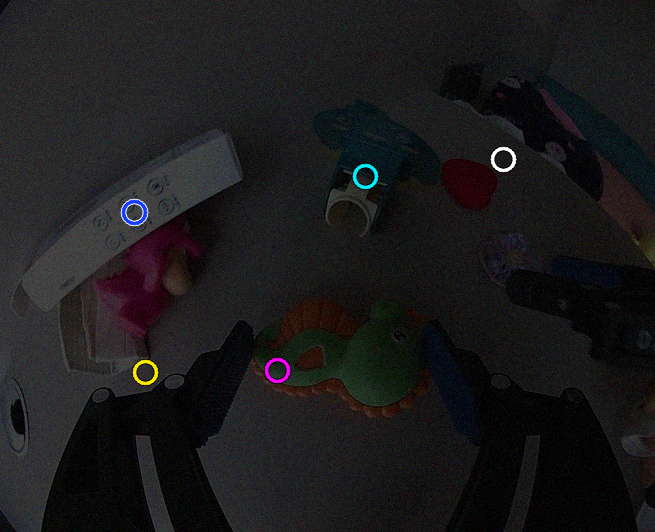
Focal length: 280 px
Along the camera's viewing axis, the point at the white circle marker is 23.6 centimetres out.
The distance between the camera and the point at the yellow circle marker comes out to 12.1 centimetres.
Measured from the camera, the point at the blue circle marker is 10.7 centimetres away.
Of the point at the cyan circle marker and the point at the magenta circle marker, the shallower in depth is the point at the magenta circle marker.
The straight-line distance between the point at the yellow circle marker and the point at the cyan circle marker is 16.4 centimetres.
